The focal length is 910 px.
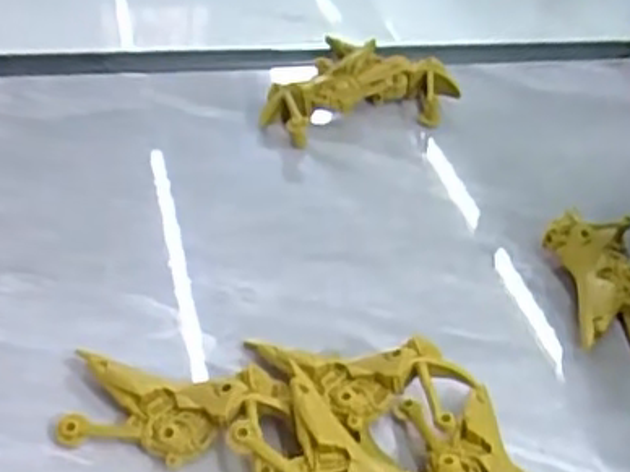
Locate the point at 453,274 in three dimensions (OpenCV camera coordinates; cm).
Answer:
(7.4, 2.0, 49.4)

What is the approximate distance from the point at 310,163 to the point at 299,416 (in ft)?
0.692

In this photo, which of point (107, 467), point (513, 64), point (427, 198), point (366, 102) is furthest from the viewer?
point (513, 64)

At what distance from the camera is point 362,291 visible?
476mm

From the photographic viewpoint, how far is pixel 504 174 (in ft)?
1.914

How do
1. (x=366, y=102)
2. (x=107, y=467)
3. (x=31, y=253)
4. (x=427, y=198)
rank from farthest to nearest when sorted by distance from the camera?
1. (x=366, y=102)
2. (x=427, y=198)
3. (x=31, y=253)
4. (x=107, y=467)

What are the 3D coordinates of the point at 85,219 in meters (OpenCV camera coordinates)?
(-0.126, -0.009, 0.497)

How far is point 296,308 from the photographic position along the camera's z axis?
46.6 cm

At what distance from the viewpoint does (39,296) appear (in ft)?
1.473

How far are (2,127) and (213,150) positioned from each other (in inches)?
5.10

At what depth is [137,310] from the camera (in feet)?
1.475

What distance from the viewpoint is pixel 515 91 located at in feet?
2.190

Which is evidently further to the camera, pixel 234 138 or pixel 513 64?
pixel 513 64

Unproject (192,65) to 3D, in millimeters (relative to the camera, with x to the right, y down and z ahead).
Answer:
(-86, -120, 633)

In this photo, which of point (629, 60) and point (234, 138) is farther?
point (629, 60)

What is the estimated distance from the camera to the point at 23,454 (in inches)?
14.94

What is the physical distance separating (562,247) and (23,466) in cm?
29.6

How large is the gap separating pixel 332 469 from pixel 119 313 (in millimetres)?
140

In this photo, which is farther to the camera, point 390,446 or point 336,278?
point 336,278

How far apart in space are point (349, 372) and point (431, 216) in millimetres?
147

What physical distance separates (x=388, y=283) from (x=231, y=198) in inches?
4.18

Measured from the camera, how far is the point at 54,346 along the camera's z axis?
1.398ft

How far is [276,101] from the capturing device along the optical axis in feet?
1.908
